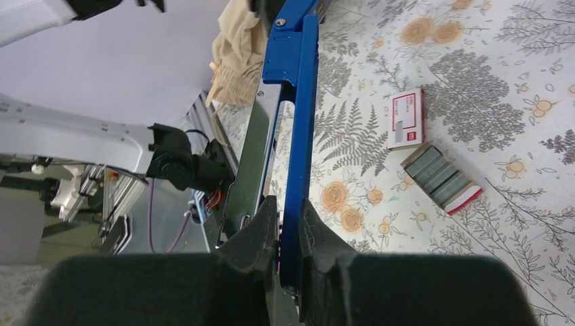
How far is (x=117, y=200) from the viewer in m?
0.943

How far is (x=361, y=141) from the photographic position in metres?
0.378

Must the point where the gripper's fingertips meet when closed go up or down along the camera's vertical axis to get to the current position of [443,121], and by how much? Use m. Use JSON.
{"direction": "up", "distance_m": 0.067}

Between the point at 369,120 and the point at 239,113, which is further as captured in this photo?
the point at 239,113

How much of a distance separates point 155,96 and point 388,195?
624 mm

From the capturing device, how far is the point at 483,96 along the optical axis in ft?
0.970

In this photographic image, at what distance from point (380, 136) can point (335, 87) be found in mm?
121

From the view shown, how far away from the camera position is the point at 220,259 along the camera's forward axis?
3.4 centimetres

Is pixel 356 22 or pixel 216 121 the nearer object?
pixel 356 22

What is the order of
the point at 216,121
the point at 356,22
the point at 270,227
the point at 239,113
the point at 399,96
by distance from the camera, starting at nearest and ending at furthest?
the point at 270,227 < the point at 399,96 < the point at 356,22 < the point at 239,113 < the point at 216,121

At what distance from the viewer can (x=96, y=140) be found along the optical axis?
1.317 feet

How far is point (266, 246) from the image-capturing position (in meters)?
0.083

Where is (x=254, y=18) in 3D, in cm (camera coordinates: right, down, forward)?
(-6.1, -25.2, 50.0)

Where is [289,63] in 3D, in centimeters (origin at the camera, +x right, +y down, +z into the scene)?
(0.0, -5.7, 16.2)

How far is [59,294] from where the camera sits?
31 mm

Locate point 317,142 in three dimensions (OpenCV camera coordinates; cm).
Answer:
(4.0, -3.4, 42.9)

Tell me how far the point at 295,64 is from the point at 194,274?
146 millimetres

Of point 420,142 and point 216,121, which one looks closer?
point 420,142

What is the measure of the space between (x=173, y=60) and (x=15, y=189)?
1.000m

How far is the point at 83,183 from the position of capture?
1.218m

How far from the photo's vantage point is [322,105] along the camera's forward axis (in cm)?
44.7

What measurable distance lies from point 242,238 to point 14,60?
737 mm

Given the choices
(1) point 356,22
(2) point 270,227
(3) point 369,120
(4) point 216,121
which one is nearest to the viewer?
(2) point 270,227

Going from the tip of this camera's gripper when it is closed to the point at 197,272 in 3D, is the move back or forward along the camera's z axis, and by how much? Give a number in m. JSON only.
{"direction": "back", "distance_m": 0.117}

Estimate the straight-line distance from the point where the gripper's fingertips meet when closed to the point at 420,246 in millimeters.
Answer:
202

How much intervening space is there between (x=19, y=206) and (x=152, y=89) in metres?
2.015

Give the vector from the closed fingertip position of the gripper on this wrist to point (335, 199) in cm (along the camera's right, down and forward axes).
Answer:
(5.9, 2.4, 22.9)
